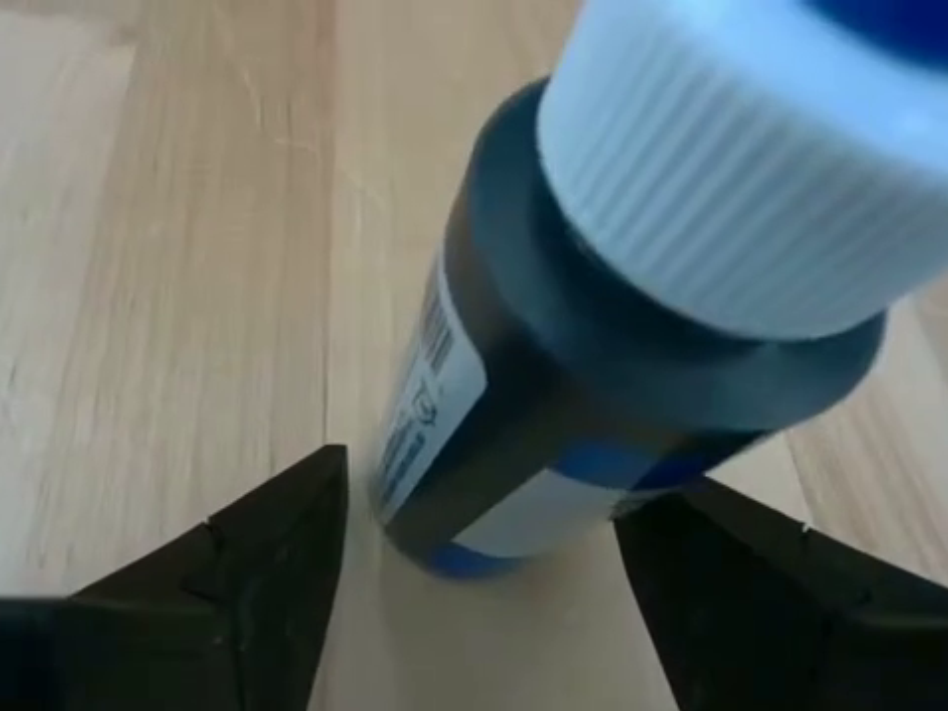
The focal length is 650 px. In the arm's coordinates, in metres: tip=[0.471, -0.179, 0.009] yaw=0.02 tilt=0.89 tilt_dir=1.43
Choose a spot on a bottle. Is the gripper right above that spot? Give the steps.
Bottle: pixel (764, 157)
Where the gripper would land: (450, 499)
Offset right in the picture ~ -0.007 m (as if seen from straight overhead; perspective puts the point's pixel right of the landing spot)
Offset up in the picture ~ -0.012 m (as if seen from straight overhead; perspective puts the point's pixel above the landing spot)
Picture right, in the arm's axes = (cos(yaw), sin(yaw)) = (cos(0.02), sin(0.02)) = (1.000, 0.020)
Picture up, in the arm's axes = (-sin(yaw), cos(yaw)) = (-0.020, 1.000)
Move = offset right * picture right + offset up * picture up = -0.007 * (1.000, 0.020) + (-0.012) * (-0.020, 1.000) = (-0.007, -0.012) m
Target = tip + move = (0.471, -0.179) + (-0.007, -0.012) = (0.464, -0.191) m
Length of the move = sqrt((-0.007)**2 + (-0.012)**2) = 0.014 m
Lined up (within 0.02 m)? 0.014 < 0.02, so yes
